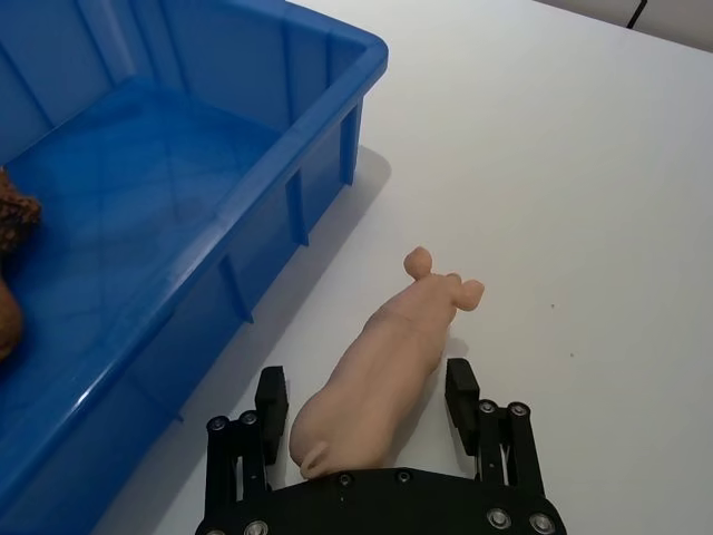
Tell me the distance between the camera and the blue box at (202,134). Use mm. Use a full sentence. -> The distance from the camera to the blue box at (202,134) is 241 mm.
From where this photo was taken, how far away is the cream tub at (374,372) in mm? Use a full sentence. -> I don't see any cream tub in this image.
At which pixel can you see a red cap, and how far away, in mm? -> I don't see any red cap in this image.
